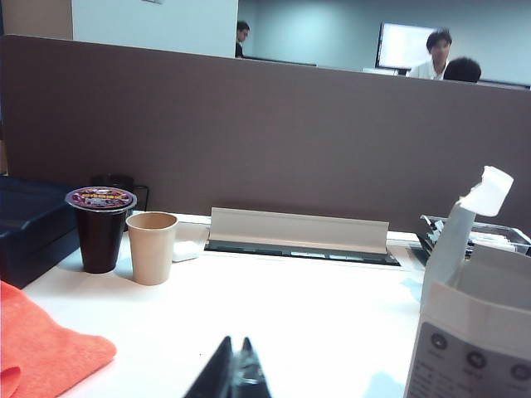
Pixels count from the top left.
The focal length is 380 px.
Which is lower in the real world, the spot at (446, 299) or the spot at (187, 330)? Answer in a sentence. It's the spot at (187, 330).
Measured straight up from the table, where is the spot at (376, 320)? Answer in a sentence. It's 0 millimeters up.
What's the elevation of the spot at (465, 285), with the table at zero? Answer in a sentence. Its height is 136 millimeters.
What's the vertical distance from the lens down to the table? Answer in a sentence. The camera is at 298 millimeters.
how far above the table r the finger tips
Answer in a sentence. The drop is 234 millimeters.
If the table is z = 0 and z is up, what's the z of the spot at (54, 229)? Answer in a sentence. Its height is 62 millimeters.
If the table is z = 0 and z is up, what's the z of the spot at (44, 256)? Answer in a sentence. Its height is 29 millimeters.
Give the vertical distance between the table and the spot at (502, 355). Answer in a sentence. It's 149 millimeters up.
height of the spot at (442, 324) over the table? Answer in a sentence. It's 158 millimeters up.
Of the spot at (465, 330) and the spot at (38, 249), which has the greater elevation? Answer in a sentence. The spot at (465, 330) is higher.
